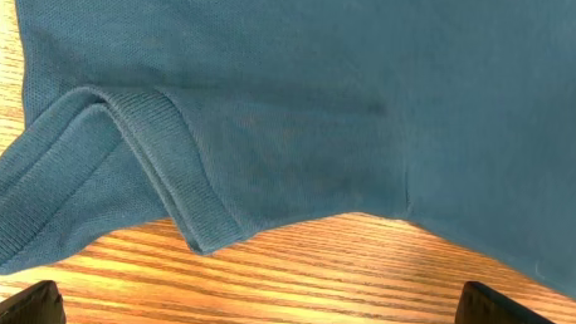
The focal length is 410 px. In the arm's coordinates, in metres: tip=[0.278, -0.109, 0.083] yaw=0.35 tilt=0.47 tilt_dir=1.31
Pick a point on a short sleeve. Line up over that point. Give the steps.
Short sleeve: at (76, 183)
Where the gripper would land: (209, 224)
Gap right in the picture ≈ -0.051 m
Gap up in the picture ≈ 0.018 m
Picture right, in the arm's axes = (cos(yaw), sin(yaw)) = (cos(0.35), sin(0.35)) = (0.939, 0.343)
Picture up, in the arm's axes = (-sin(yaw), cos(yaw)) = (-0.343, 0.939)
Move = gap right · picture right + gap up · picture up = -0.051 · (0.939, 0.343) + 0.018 · (-0.343, 0.939) = (-0.054, -0.001) m
Goal = tip + move = (0.278, -0.109) + (-0.054, -0.001) = (0.224, -0.110) m
Length of the move = √((-0.054)² + (-0.001)²) = 0.054 m
Lined up before moving (within 0.02 m)? 0.054 ≥ 0.02, so no
